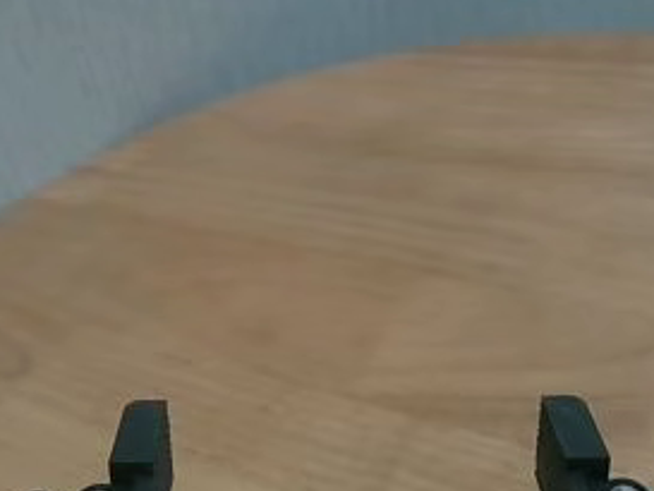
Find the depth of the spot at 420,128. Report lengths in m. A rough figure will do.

That's 0.50 m.

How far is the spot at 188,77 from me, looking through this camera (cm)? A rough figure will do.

That's 58 cm.

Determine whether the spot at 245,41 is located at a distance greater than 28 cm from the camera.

yes

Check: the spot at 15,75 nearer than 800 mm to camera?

yes

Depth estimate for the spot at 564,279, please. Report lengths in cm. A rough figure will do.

39 cm from the camera.

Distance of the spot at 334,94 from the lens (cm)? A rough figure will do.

About 55 cm from the camera.

